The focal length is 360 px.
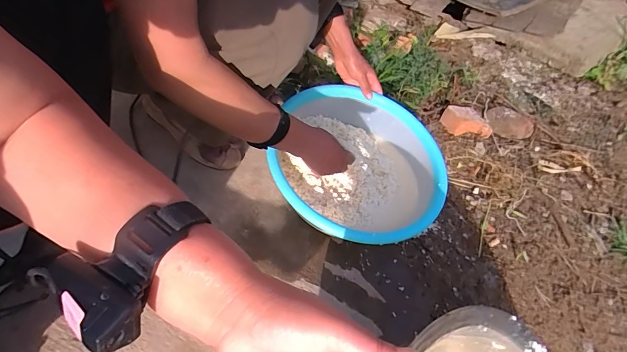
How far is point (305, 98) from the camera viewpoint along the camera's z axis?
83.2cm

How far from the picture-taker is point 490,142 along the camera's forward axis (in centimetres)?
98.7

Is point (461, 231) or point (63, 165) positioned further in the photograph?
point (461, 231)

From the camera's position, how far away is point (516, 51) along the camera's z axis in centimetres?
123.8

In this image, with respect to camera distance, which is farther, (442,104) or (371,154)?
(442,104)

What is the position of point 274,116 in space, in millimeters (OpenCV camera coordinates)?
(-56, -86, 520)

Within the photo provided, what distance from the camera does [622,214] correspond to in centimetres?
88.8

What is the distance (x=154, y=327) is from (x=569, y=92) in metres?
1.301

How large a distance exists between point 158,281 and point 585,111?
128.0 cm

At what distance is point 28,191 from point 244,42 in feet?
0.974

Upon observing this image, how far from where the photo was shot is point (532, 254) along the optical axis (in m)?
0.791

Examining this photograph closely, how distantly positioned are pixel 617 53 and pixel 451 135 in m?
0.738

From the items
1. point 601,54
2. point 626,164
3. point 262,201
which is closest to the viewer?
point 262,201

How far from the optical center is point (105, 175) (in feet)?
0.837

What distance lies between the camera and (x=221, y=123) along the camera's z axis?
500 mm

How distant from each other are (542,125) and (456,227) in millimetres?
490

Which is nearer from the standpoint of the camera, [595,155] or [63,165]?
[63,165]

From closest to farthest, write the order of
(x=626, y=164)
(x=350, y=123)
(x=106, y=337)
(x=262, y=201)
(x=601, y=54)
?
(x=106, y=337) < (x=262, y=201) < (x=350, y=123) < (x=626, y=164) < (x=601, y=54)

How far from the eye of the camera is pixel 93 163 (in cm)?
25.6

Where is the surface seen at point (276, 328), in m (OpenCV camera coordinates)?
(-0.024, 0.098, 0.232)

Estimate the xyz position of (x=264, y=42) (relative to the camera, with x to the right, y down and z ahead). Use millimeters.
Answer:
(-61, -167, 450)

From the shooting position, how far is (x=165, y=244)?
24.4 cm

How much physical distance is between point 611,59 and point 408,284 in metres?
1.100
